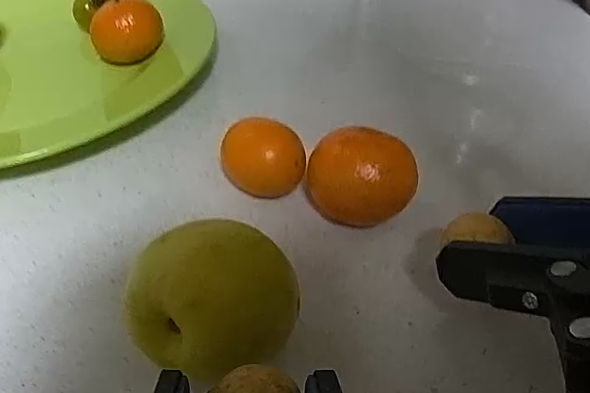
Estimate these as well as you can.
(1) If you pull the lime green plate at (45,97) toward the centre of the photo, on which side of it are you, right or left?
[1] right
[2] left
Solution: 1
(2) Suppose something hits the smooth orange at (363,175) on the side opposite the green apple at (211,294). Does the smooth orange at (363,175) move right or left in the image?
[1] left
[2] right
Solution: 1
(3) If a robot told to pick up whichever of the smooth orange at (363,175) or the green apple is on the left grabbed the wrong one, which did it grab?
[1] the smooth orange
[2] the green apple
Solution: 1
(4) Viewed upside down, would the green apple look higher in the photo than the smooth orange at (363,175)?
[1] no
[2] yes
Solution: 2
